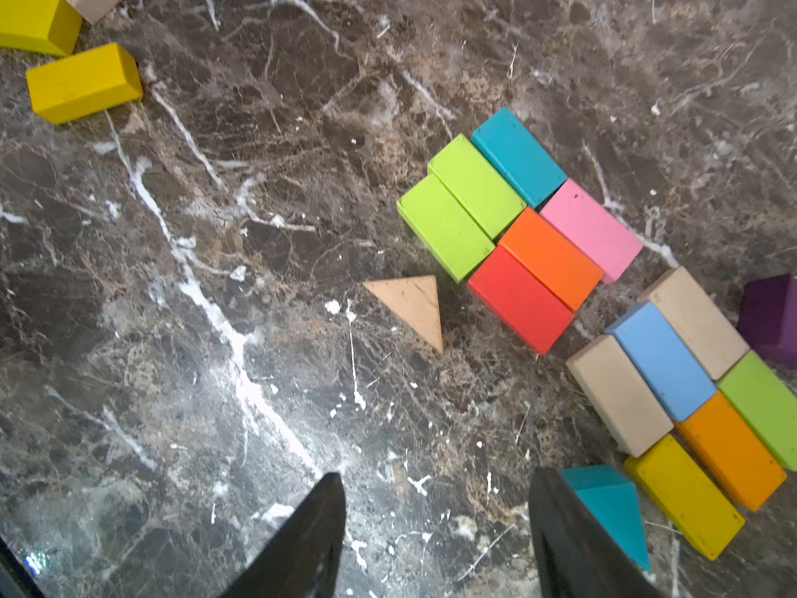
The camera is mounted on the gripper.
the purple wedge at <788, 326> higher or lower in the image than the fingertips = Higher.
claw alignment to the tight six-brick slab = Right: 6.5 cm and up: 1.6 cm.
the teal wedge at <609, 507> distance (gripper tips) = 12.4 cm.
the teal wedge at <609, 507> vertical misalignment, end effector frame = Down: 7.7 cm.
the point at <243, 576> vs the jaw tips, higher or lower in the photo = Lower.
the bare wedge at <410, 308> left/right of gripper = Left.
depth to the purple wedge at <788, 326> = 18.5 cm.
